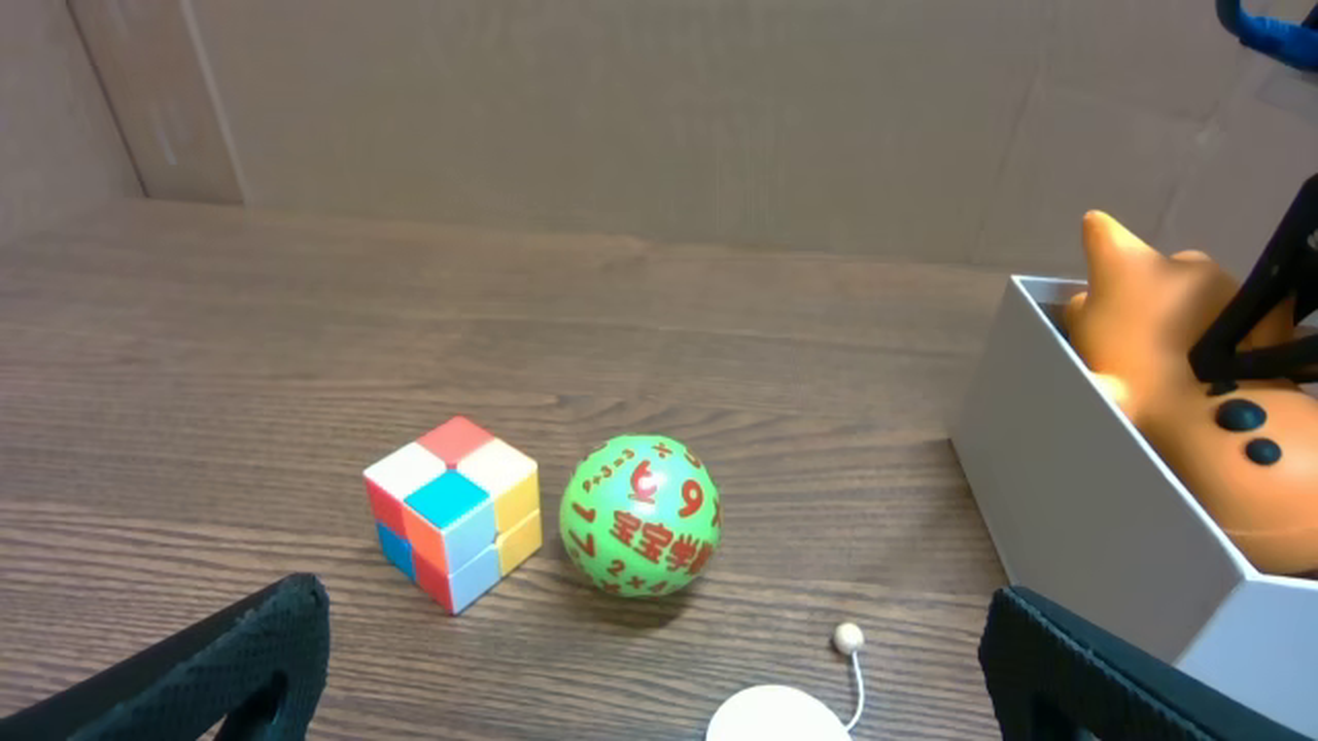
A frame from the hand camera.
Based on the photo, is the multicoloured cube located at (456, 484) narrow enough to grip with fingers that open to 20 cm?
1. Yes
2. No
1.
Horizontal direction for moving the orange toy to the multicoloured cube located at (456, 484)? (left/right)
1. left
2. right
1.
